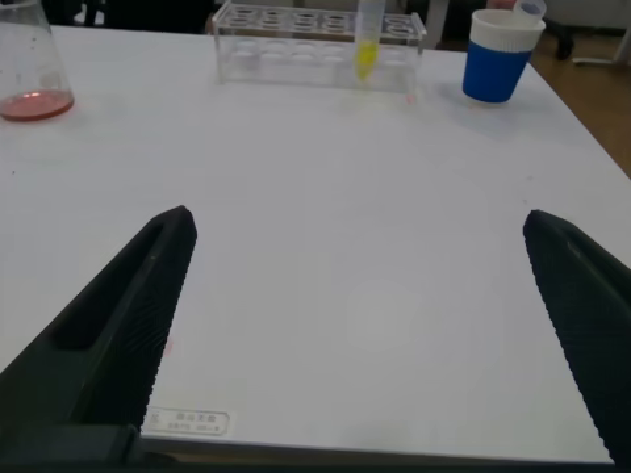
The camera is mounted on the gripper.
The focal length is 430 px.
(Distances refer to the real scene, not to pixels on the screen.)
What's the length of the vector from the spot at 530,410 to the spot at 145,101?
Straight-line distance, the spot at 530,410 to the spot at 145,101: 47.0 centimetres.
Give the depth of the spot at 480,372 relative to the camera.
The spot at 480,372 is at a depth of 24.5 centimetres.
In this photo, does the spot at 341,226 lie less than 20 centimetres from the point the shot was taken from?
Nope
